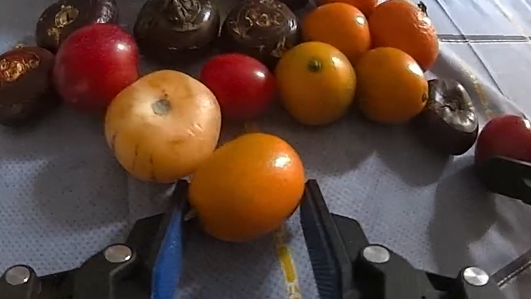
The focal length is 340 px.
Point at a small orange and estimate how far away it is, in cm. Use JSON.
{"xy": [245, 190], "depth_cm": 10.0}
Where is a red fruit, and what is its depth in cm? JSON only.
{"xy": [95, 65], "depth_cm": 12.2}
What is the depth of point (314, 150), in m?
0.149
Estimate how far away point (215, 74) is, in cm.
13.8
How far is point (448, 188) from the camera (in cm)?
14.5
